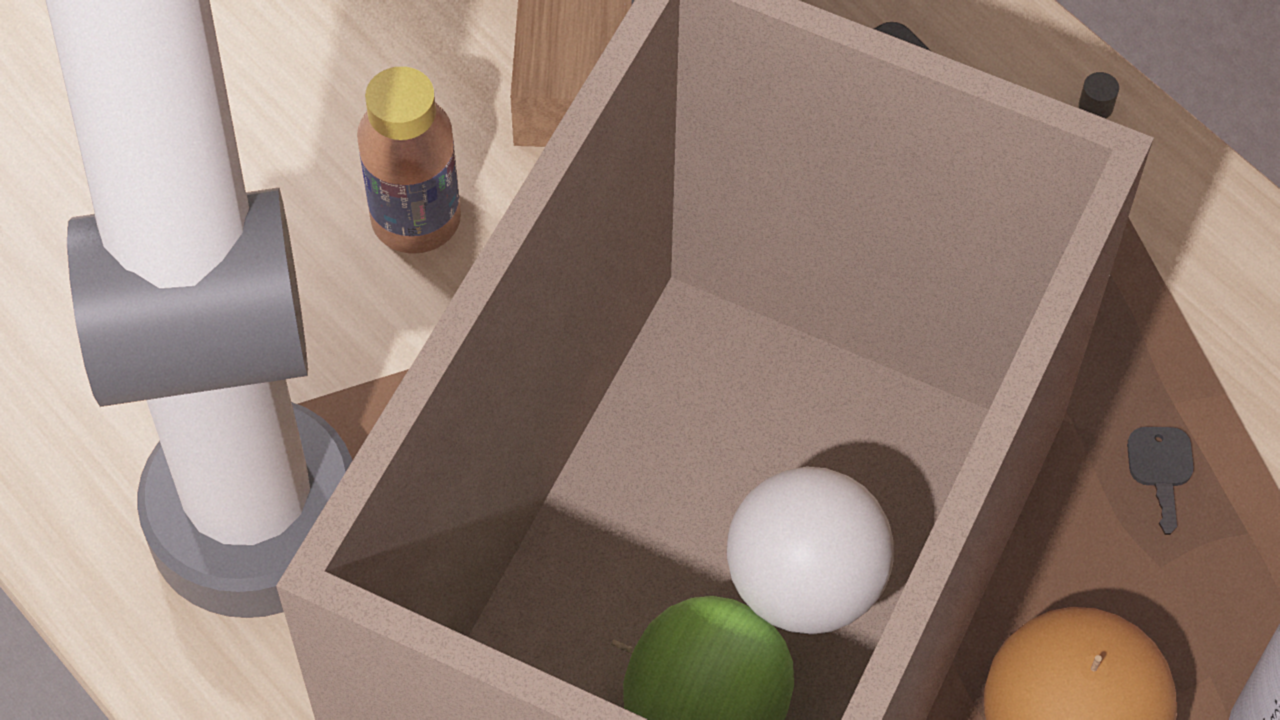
Give an estimate of the distance between the point at (1090, 559) and the cap @ (1099, 94). Measure in mm.

approx 238 mm

What depth does the camera see the ball @ (810, 550) at? Measure in mm.

Around 976 mm.

How far off is the bottle @ (408, 162) from whoever took this picture? Measure in mm.

I'd say 1103 mm.

From the camera, how far is the point at (372, 106)? Measure in mm.

The camera is 1088 mm from the point at (372, 106).

